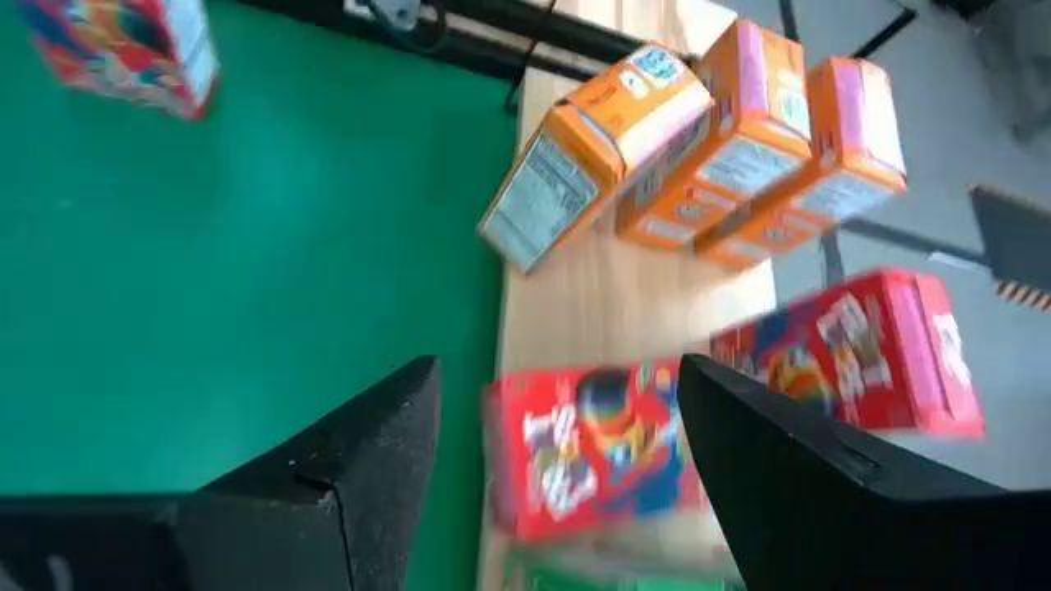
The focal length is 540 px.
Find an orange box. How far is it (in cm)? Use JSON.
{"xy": [752, 142], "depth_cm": 24.7}
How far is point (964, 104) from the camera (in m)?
2.267
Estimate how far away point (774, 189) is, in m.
0.298
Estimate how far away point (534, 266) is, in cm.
29.7
